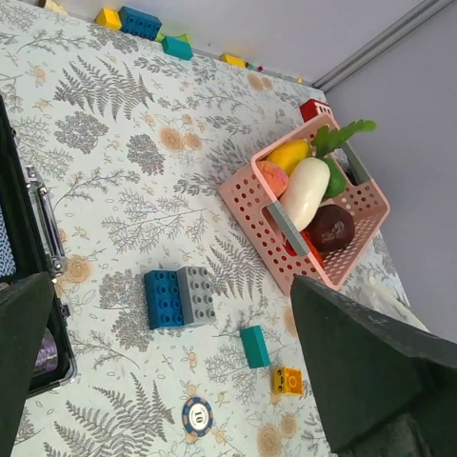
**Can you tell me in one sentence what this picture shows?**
A pink basket of fruit and vegetables, some toy building bricks, a poker chip and part of a black case are on a cloth with a leafy, floral pattern.

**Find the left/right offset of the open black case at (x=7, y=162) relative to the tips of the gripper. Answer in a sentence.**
To be in line with the open black case at (x=7, y=162), the fingertips should slide 15.5 centimeters to the left.

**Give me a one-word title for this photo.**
Playtime

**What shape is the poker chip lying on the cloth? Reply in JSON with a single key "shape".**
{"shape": "round"}

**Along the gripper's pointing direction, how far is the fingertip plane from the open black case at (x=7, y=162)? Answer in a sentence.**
The along-axis distance from the fingertips to the open black case at (x=7, y=162) works out to 21.3 centimeters.

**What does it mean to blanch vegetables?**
Boil briefly, then cool in ice water

